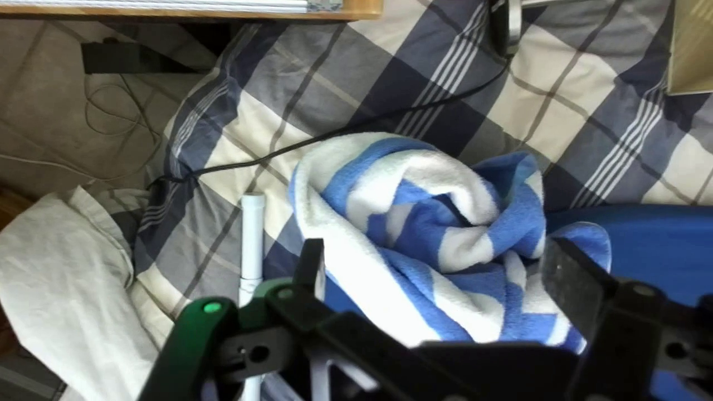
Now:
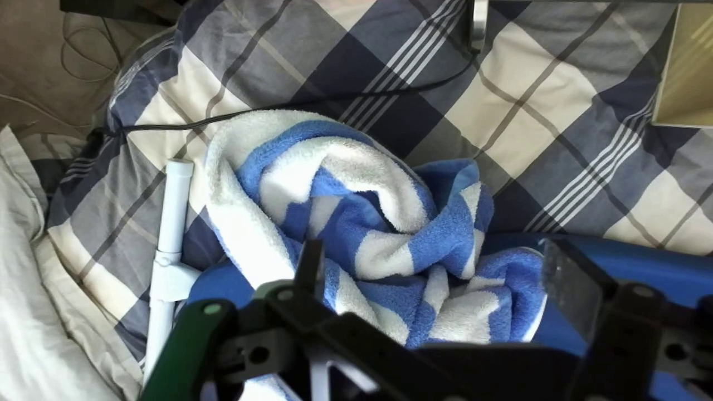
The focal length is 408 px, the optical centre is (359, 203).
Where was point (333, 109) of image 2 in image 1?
[387, 126]
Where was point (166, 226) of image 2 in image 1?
[247, 256]
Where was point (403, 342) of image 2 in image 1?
[502, 320]
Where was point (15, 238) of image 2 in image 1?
[114, 287]
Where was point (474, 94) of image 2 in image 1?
[509, 93]
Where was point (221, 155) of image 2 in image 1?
[308, 182]
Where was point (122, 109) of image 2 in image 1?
[189, 156]
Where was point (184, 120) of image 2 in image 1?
[251, 157]
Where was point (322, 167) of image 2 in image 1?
[403, 178]
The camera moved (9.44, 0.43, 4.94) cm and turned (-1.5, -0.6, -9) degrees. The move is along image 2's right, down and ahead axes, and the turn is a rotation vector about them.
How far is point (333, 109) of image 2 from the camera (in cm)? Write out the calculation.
In image 1: (387, 126)
Lens distortion: small
Corrected for the turn = (387, 126) rotated by (1.5, 0.6, 9) degrees = (404, 121)
Parallax in x = 404 − 333 = 71 px
Pixels from centre = 404 − 359 = 45 px
Depth = (focal length × move right − pixels from centre × move ahead) / parallax = (408 × 9.44 − 45 × 4.94) / 71 = (3851.52 − 222.3) / 71 = 3629.22 / 71 = 51.1 cm
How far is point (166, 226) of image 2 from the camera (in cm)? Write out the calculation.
In image 1: (247, 256)
Lens distortion: small
Corrected for the turn = (247, 256) rotated by (1.5, 0.6, 9) degrees = (246, 227)
Parallax in x = 246 − 166 = 80 px
Pixels from centre = 246 − 359 = -113 px
Depth = (focal length × move right − pixels from centre × move ahead) / parallax = (408 × 9.44 − (-113) × 4.94) / 80 = (3851.52 − (-558.22)) / 80 = 4409.74 / 80 = 55.1 cm
